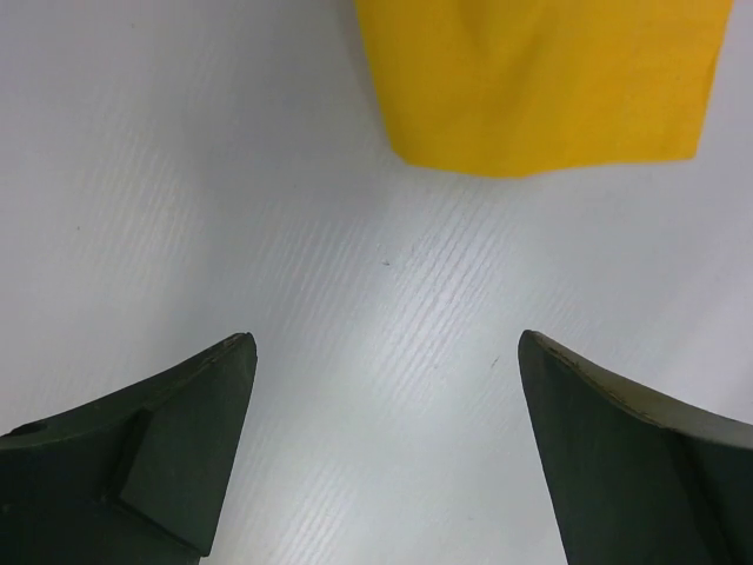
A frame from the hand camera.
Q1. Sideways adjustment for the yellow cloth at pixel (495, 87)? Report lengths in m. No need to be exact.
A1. Should be 0.05 m to the right.

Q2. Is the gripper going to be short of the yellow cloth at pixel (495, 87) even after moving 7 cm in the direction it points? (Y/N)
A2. Y

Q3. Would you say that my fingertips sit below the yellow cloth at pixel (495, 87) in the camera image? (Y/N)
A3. Y.

